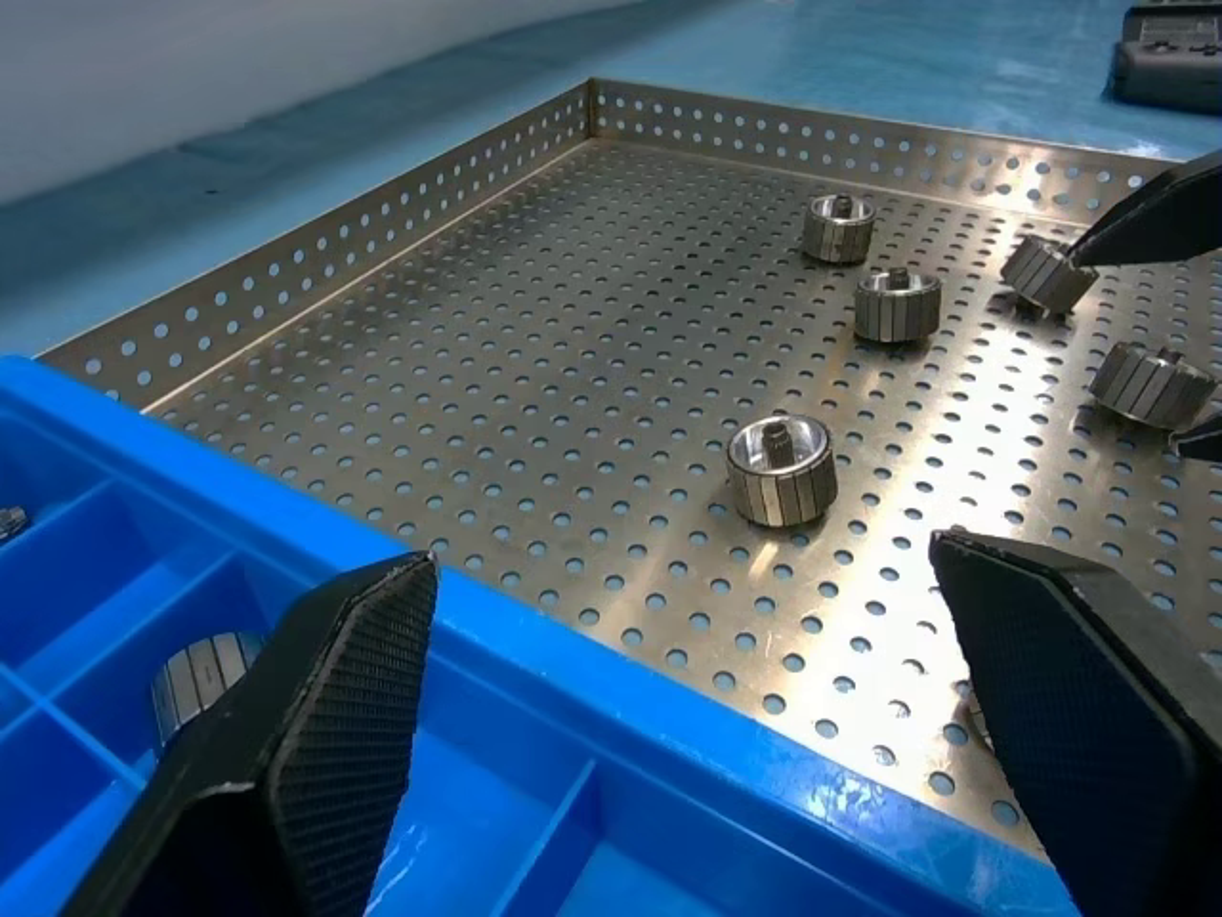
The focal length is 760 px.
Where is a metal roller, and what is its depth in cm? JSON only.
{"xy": [778, 459], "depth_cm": 25.3}
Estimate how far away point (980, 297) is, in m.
0.36
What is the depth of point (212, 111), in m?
0.52
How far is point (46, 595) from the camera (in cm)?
20.5
